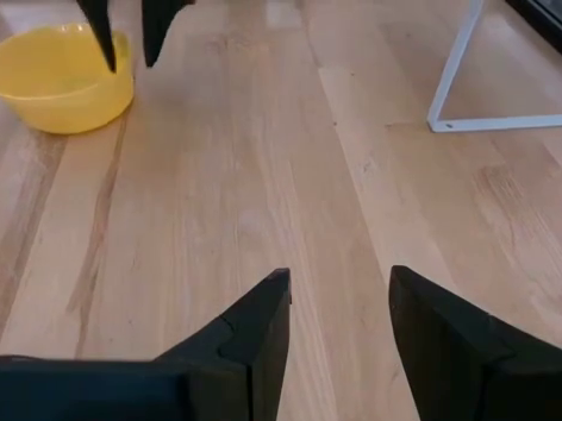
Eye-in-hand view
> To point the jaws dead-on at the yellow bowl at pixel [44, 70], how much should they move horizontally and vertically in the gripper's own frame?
left: 0.25 m, up: 0.06 m
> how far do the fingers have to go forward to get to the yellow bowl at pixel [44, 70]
approx. 0.29 m
